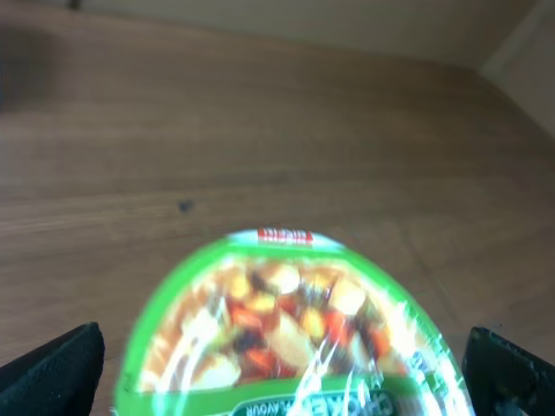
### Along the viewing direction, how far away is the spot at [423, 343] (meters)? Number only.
0.105

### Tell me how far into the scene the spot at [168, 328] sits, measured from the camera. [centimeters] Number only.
8.8

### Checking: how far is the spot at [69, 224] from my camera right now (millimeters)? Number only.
212

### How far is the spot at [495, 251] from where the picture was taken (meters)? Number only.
0.341

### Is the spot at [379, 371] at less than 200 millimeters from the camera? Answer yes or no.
yes

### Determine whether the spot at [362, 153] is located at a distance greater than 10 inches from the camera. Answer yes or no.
yes

